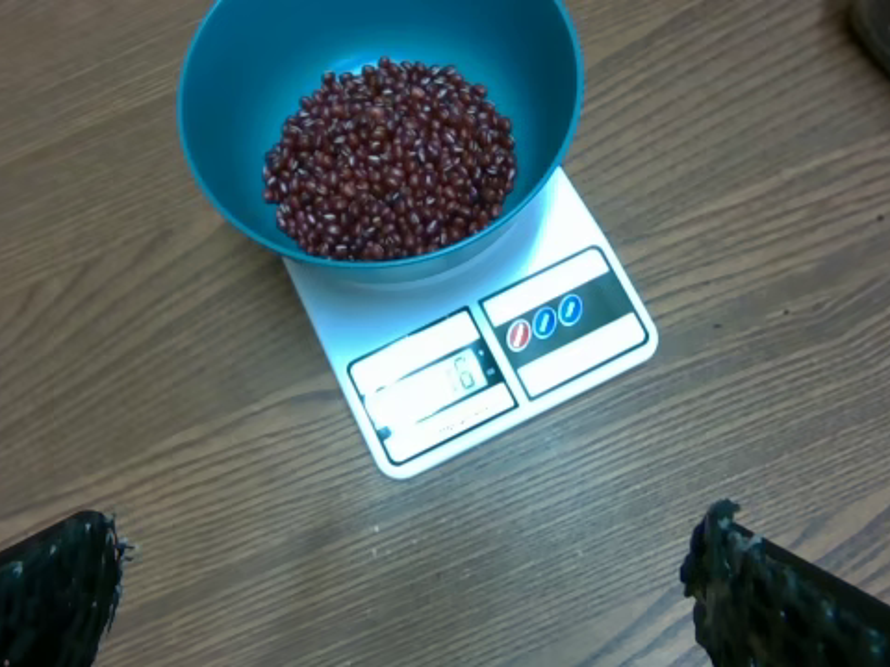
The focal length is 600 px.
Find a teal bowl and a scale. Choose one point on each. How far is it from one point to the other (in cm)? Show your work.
Teal bowl: at (267, 45), depth ≈ 28.8 cm
Scale: at (460, 349), depth ≈ 29.7 cm
Difference across the image ≈ 17.3 cm
Depth difference = 29.7 − 28.8 = 0.9 cm
Distance = √(difference across the image² + depth difference²) = √(17.3² + 0.9²) = 17.3 cm
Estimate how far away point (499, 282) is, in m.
0.30
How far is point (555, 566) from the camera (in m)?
0.28
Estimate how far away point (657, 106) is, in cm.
34.7
